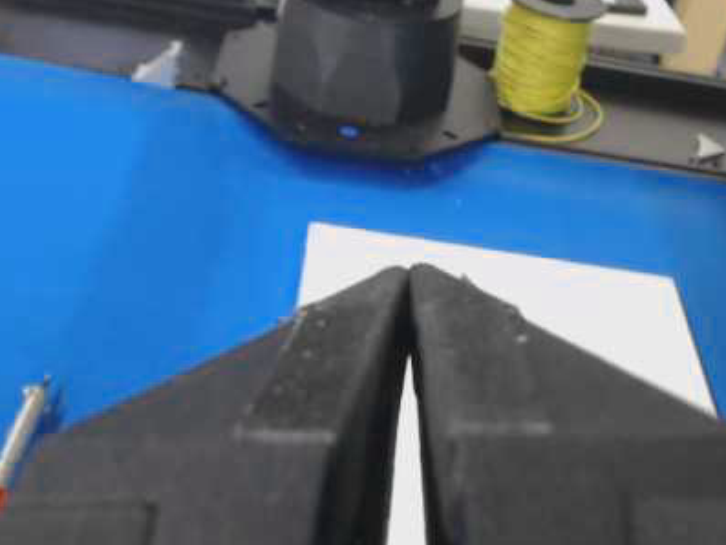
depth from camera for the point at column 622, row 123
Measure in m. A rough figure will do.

Approximately 0.87 metres.

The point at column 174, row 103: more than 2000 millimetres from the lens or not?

Nope.

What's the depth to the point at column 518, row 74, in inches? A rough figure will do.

Approximately 33 inches.

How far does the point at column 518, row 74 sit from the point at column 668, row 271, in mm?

Approximately 204 millimetres.

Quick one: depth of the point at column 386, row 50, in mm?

Approximately 710 millimetres.

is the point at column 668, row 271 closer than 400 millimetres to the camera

Nope.

